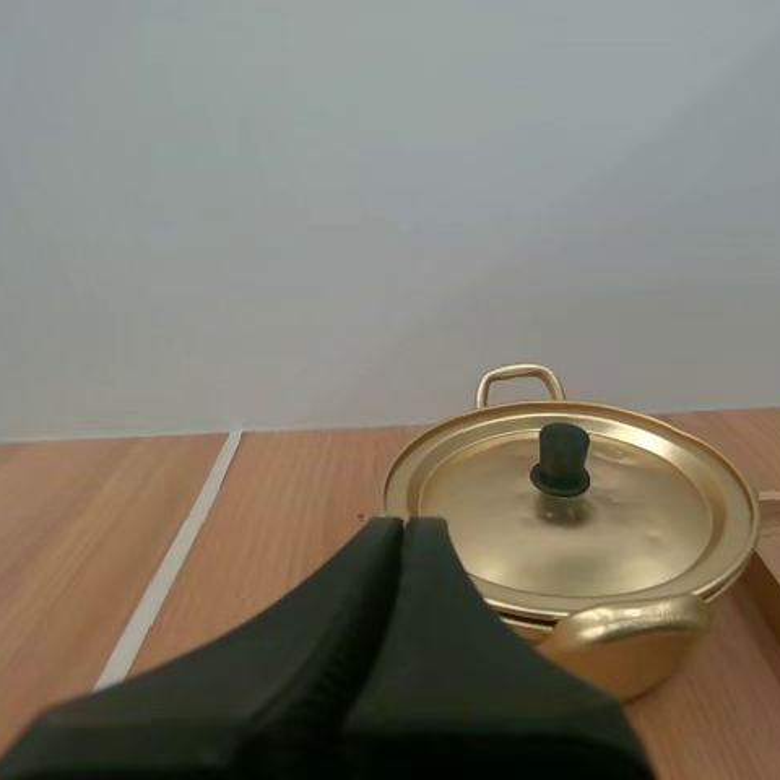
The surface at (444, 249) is 138 mm above the tabletop.
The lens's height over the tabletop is 241 mm.
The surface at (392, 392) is 29 mm above the tabletop.
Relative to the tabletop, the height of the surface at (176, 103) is 236 mm.
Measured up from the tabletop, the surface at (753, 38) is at 266 mm.
